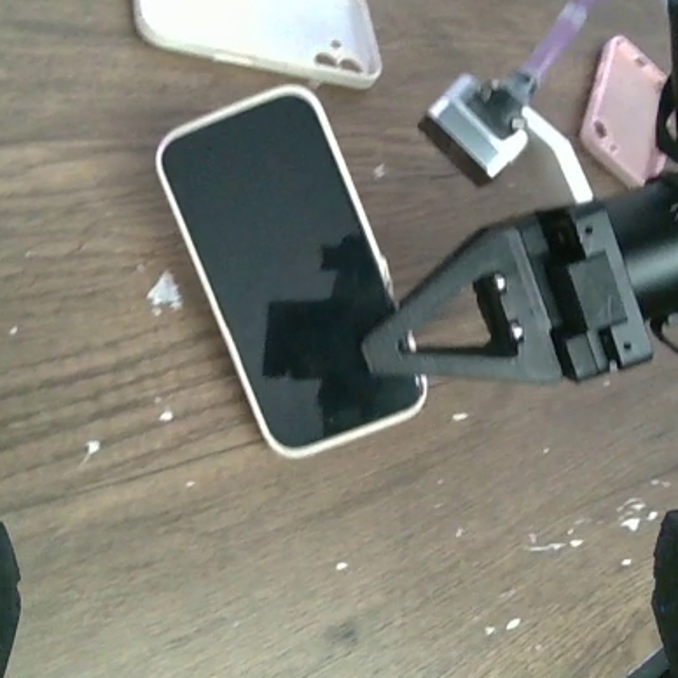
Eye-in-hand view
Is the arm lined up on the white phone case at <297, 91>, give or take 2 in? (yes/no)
yes
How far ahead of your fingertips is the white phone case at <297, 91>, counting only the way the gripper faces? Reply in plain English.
In the pointing direction, the distance still to close between the jaws and the white phone case at <297, 91> is 25.3 cm.
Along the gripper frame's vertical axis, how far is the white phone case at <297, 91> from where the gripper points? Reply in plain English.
The up/down move of the end effector in its own frame that lines it up with the white phone case at <297, 91> is 3.1 cm up.
